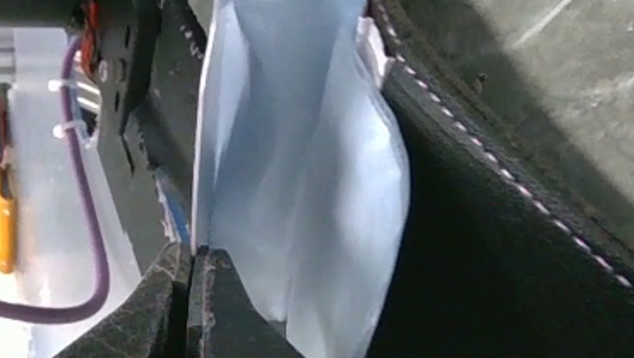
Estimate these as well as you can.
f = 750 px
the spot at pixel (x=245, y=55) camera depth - 0.149 m
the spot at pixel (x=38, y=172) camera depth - 0.609 m
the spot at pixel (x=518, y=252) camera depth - 0.115 m
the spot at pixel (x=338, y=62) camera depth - 0.144 m
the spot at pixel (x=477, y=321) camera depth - 0.124 m
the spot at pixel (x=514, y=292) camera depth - 0.117 m
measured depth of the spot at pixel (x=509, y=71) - 0.136 m
